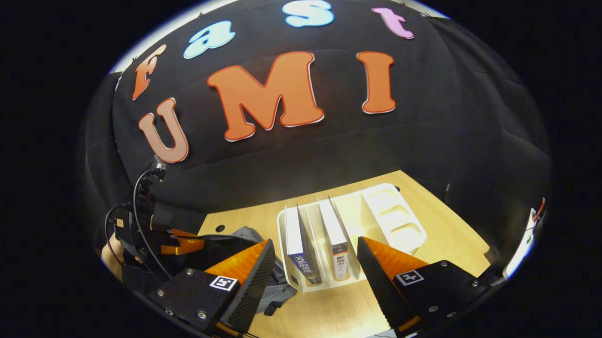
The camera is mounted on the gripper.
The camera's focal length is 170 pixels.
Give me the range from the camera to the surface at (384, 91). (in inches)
19.4 inches
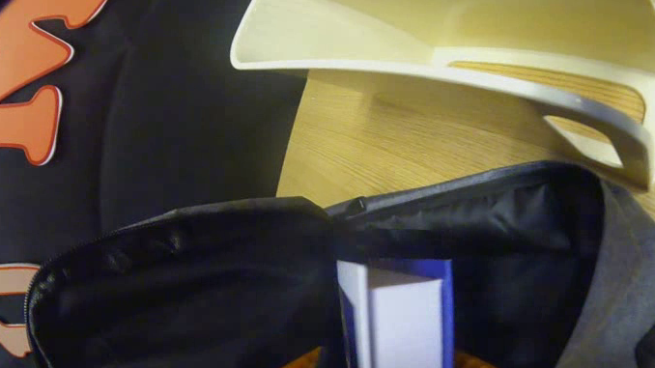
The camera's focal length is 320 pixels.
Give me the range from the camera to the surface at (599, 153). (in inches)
5.3 inches
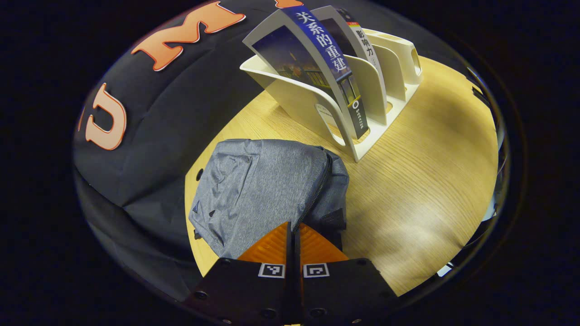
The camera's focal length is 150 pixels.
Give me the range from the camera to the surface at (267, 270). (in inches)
2.4 inches
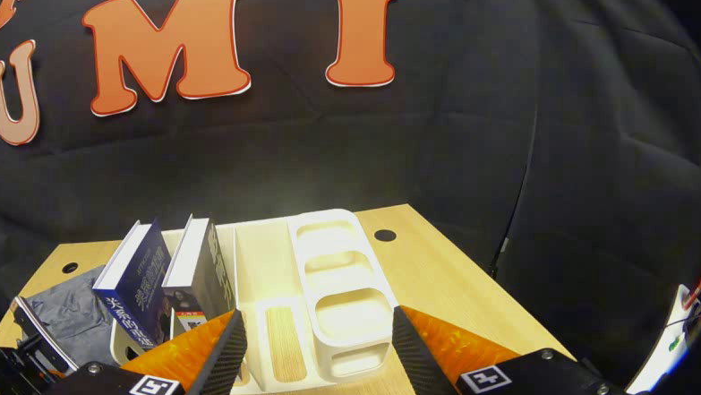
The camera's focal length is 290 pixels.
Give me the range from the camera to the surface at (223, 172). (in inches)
24.1 inches
